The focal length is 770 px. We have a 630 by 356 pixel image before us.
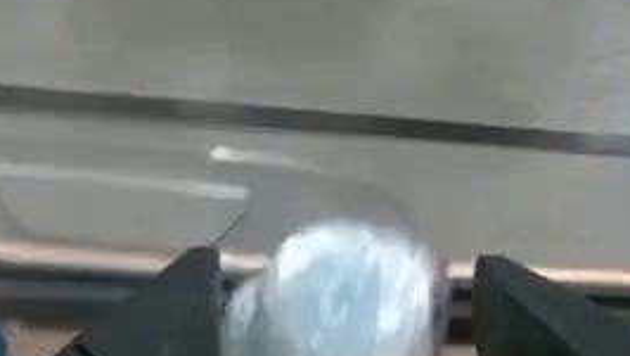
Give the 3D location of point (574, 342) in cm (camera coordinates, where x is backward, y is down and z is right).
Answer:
(-7.8, 1.6, 2.6)

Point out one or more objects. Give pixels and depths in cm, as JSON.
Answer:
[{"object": "blue bottle", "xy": [325, 340], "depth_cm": 10.5}]

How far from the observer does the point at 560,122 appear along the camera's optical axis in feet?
6.12

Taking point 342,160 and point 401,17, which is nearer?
point 342,160

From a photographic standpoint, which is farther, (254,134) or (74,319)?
(254,134)

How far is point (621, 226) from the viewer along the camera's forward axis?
5.348 ft

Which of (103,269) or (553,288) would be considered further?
(103,269)

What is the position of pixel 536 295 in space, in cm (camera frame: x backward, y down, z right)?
(-9.1, 1.4, 2.6)

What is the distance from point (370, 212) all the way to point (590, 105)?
29.22 inches

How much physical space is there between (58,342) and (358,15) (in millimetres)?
1884

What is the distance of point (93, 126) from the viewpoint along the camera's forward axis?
5.198ft

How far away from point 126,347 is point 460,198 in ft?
5.17

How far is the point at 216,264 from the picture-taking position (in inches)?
3.94

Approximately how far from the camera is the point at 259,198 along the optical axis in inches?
59.79

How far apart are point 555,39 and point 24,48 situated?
55.28 inches

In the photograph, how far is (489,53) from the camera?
2035mm

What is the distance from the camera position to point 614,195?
5.591 feet

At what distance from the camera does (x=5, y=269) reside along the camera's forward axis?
271 millimetres
